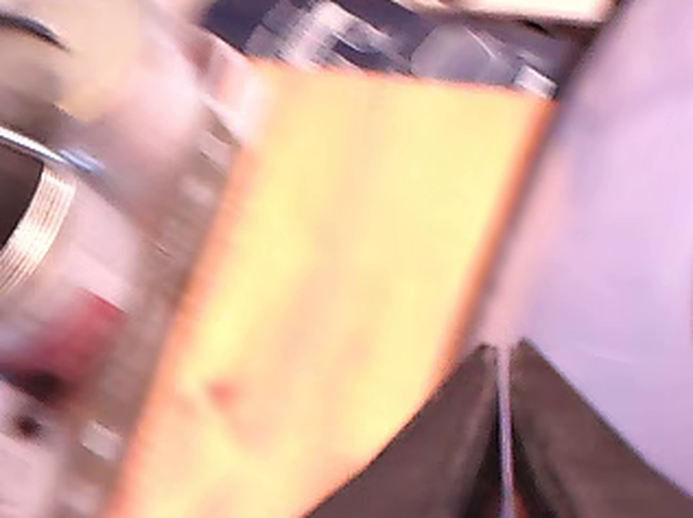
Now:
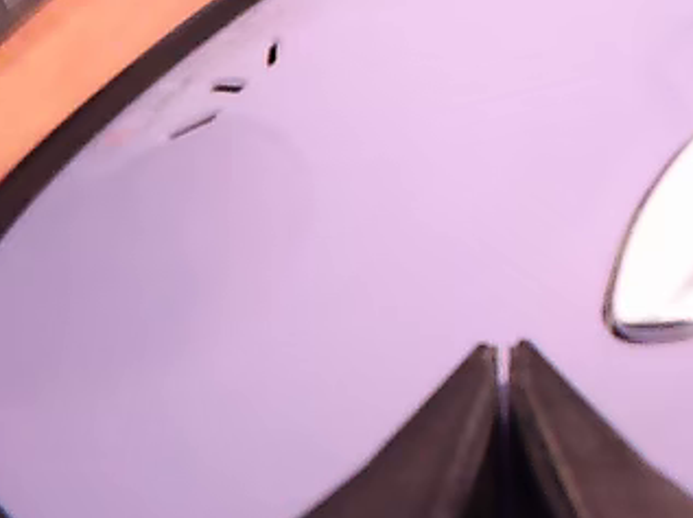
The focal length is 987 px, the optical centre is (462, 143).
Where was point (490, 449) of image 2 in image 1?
on the gripper
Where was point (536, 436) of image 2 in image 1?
on the gripper
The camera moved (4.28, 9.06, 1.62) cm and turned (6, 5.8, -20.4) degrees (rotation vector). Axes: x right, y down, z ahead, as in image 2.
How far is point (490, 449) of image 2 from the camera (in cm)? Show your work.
Same point in image 1: it moves with the camera, so can't triangulate
Estimated depth ≈ 11.1 cm
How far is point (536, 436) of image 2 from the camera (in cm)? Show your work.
Same point in image 1: it moves with the camera, so can't triangulate
Estimated depth ≈ 10.3 cm
